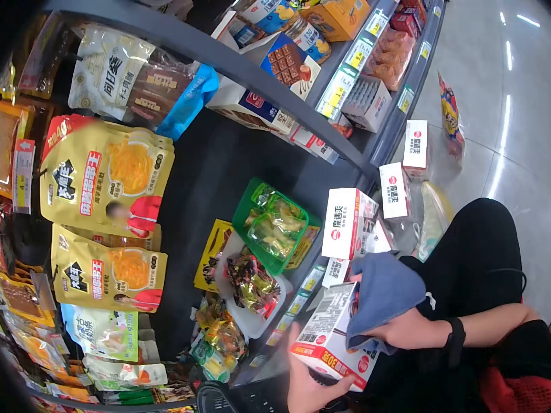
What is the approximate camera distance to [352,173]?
0.56 metres

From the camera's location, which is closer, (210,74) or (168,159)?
(210,74)

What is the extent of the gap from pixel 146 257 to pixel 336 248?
38.3cm

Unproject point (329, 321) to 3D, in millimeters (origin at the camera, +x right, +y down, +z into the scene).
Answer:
(72, 160, 254)

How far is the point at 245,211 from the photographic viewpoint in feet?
2.47

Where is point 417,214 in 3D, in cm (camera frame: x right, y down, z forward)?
(40.9, 2.1, 51.2)

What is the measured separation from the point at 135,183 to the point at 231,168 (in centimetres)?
41.7

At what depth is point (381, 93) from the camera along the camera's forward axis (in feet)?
1.52

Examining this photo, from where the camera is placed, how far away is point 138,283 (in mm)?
352

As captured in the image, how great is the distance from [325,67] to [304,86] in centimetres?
6.9

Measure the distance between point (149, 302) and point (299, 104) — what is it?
516mm

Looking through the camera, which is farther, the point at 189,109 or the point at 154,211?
the point at 154,211

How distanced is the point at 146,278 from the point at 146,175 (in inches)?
8.54

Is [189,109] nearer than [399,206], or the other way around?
[189,109]

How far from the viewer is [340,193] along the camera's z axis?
399mm

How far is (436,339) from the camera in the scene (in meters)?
0.18

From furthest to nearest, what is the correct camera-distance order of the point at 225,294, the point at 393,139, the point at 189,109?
the point at 225,294
the point at 393,139
the point at 189,109

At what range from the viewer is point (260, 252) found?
69.5 cm

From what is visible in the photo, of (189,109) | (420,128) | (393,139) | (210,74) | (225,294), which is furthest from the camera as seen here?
(225,294)

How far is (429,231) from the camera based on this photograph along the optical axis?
1.394 ft

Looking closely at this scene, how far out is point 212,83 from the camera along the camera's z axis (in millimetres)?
240

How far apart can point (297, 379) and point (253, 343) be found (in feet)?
1.84

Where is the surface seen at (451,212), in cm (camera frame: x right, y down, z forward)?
(46.0, 1.2, 41.6)
